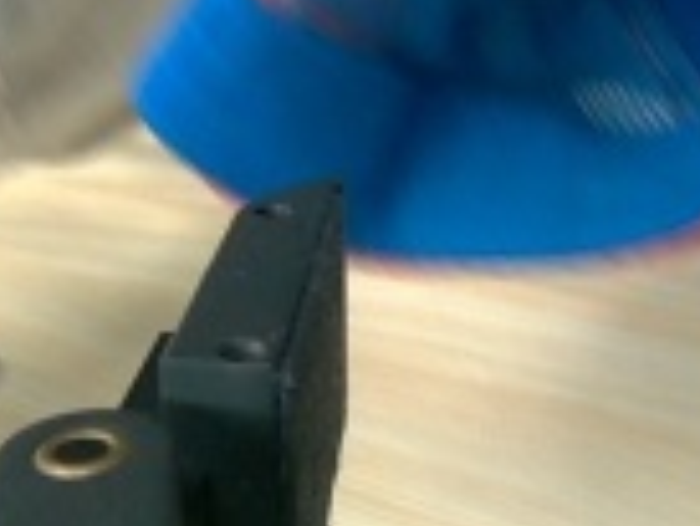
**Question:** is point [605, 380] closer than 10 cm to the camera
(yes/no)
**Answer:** no

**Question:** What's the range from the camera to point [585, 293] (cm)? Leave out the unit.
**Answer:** 29.2

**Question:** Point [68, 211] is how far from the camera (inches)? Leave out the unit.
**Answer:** 16.5

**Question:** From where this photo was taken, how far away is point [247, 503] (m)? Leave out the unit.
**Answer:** 0.075

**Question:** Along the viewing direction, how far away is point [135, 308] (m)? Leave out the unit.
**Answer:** 0.383

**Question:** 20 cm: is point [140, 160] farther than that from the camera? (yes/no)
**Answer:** yes

